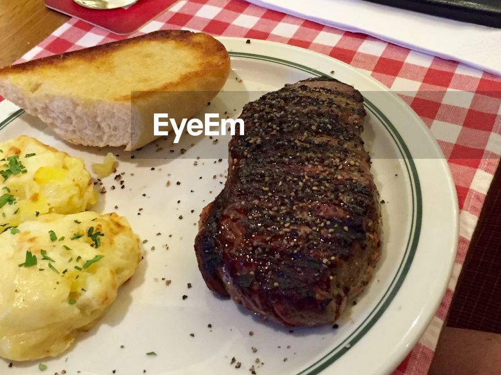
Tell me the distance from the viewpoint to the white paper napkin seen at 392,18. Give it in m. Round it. approximately 0.56 m
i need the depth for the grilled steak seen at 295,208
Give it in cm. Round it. approximately 41 cm
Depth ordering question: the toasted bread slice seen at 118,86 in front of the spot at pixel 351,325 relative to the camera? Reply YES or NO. NO
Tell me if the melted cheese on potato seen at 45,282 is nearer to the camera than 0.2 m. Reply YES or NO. NO
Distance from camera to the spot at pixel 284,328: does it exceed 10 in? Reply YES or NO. YES
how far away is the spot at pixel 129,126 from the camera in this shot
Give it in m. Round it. approximately 0.48 m
